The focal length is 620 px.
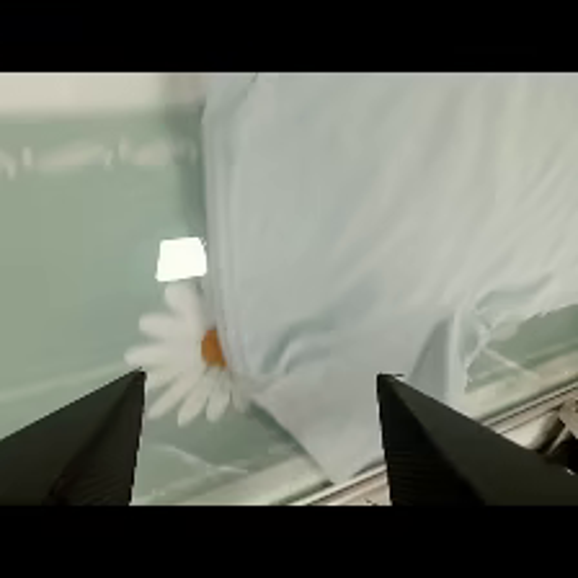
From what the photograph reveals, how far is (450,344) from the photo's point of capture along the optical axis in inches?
18.30

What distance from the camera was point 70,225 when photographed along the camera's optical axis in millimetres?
243

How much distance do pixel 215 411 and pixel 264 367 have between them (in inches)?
1.49

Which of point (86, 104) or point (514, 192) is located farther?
point (514, 192)

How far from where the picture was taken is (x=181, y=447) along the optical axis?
14.16 inches

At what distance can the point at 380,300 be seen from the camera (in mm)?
383

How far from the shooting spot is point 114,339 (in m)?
0.28

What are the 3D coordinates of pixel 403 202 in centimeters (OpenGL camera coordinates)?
(7.4, 5.3, -34.2)

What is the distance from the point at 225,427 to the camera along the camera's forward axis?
14.61 inches

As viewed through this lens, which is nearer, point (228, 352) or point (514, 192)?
point (228, 352)

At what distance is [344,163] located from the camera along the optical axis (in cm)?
30.3

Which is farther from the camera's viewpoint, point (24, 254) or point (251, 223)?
point (251, 223)

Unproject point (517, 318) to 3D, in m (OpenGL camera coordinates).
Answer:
(0.201, -0.016, -0.500)

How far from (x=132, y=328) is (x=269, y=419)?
137 millimetres

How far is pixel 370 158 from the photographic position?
31.0 centimetres

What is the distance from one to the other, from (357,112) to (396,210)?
0.07m

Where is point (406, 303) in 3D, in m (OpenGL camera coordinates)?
(0.089, -0.003, -0.400)

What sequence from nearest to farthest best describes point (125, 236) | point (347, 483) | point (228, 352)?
point (125, 236)
point (228, 352)
point (347, 483)

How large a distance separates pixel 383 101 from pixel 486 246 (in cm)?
16.0

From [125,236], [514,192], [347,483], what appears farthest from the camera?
[347,483]

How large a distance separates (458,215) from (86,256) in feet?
0.75

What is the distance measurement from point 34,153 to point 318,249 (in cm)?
15.4

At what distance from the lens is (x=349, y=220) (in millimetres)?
327
